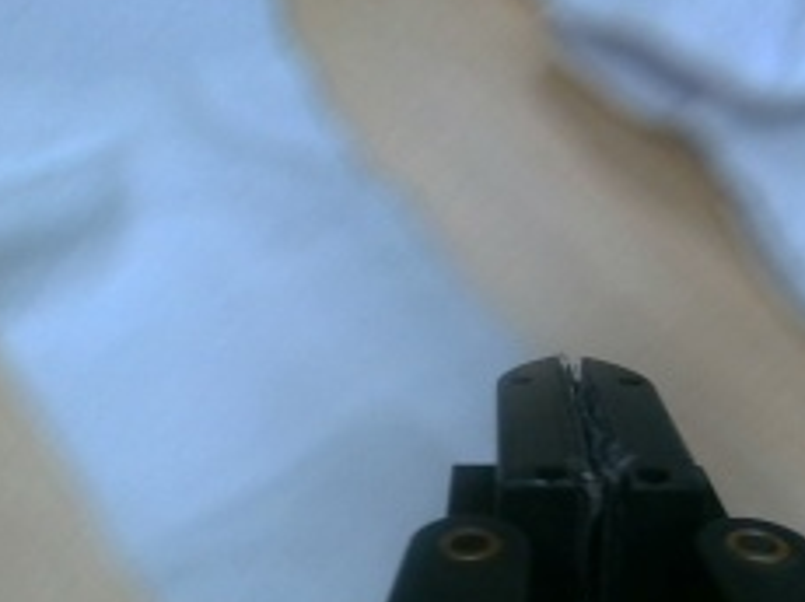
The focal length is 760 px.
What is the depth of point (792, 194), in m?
0.164
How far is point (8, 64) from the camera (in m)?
0.155
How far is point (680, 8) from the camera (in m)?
0.174
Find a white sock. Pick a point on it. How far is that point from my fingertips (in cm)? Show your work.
Where the fingertips would meet: pixel (552, 435), depth ~ 11.2 cm
White sock: pixel (211, 299), depth ~ 14.5 cm
Forward = object depth - fingertip depth = 14.5 - 11.2 = 3.3 cm
Right of the fingertips ~ -6.2 cm
Down from the fingertips ~ -2.4 cm
Straight-line distance = sqrt(forward**2 + right**2 + down**2) = sqrt(3.3**2 + (-6.2)**2 + (-2.4)**2) = 7.4 cm
